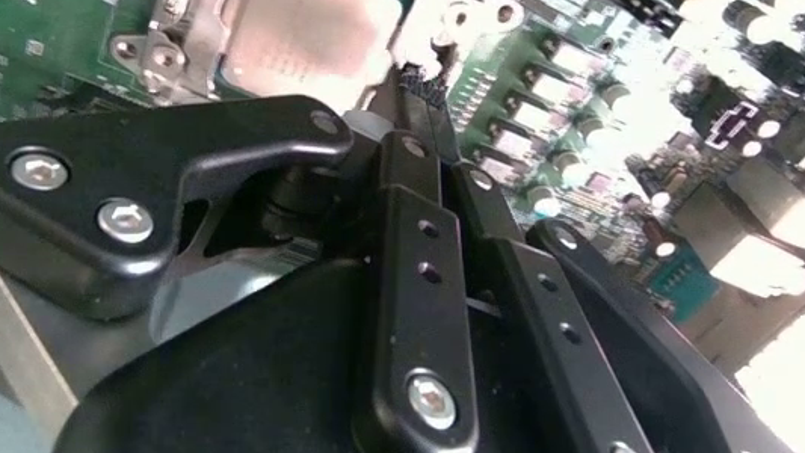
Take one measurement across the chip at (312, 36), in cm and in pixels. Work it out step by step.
Real size ≈ 4.3 cm
Endpoints: (242, 9), (388, 66)
Apparent size = √((388 - 242)² + (66 - 9)²) = 157 px
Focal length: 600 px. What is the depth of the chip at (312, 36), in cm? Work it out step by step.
Depth = focal length · real size / apparent size = 600 · 4.3 / 157 = 16.4 cm
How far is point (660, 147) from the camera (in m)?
0.190
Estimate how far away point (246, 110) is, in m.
0.106
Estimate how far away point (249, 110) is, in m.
0.106
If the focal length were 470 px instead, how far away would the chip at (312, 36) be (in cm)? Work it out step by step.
Depth = focal length · real size / apparent size = 470 · 4.3 / 157 = 12.9 cm
